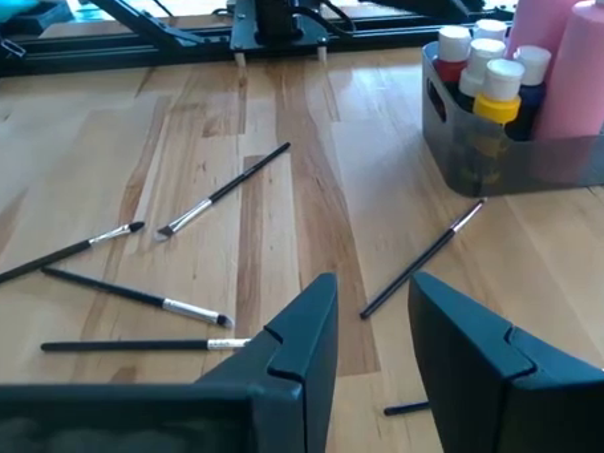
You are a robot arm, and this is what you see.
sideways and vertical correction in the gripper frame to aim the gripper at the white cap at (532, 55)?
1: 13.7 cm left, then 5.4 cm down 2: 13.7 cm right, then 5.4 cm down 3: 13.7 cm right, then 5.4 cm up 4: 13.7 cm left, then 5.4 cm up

3

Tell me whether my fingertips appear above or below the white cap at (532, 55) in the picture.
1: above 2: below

2

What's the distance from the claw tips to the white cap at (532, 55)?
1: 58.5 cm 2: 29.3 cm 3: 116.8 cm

2

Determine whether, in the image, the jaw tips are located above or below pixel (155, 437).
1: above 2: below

1

